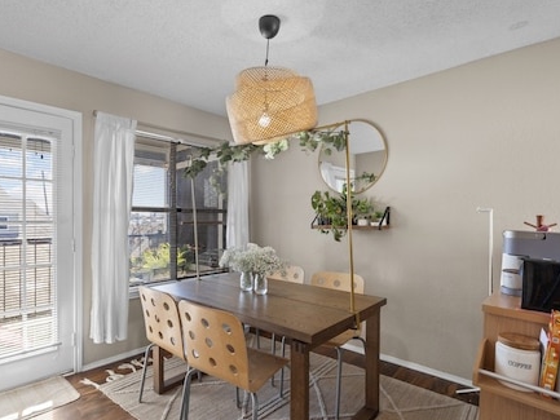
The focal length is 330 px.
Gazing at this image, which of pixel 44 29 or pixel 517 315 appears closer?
pixel 517 315

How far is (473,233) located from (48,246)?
10.6ft

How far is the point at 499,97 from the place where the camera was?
2.47 metres

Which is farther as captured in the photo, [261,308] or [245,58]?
[245,58]

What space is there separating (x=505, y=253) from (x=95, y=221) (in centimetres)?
283

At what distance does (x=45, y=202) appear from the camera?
8.03ft

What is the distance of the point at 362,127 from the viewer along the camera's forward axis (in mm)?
3141

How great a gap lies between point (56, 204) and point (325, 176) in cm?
240

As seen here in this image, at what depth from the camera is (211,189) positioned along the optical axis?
381 centimetres

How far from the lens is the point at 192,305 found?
5.49ft

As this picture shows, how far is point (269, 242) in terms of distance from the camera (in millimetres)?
3935

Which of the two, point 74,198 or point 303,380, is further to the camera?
point 74,198

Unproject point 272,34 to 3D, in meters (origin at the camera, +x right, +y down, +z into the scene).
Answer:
(-0.05, -1.05, 2.01)

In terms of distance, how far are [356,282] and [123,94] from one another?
8.34ft

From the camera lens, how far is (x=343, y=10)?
1.92m

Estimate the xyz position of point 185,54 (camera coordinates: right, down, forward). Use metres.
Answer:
(-0.69, -1.11, 2.38)

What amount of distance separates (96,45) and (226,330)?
2.08 metres

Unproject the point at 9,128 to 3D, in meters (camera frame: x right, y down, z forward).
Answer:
(-1.93, -0.58, 2.28)

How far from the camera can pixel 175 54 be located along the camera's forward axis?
238 centimetres

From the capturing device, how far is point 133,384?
2.38m

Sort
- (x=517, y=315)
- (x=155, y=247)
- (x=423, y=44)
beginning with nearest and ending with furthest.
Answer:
(x=517, y=315)
(x=423, y=44)
(x=155, y=247)

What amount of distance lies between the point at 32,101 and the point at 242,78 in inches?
67.1

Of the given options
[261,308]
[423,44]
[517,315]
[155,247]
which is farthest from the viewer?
[155,247]
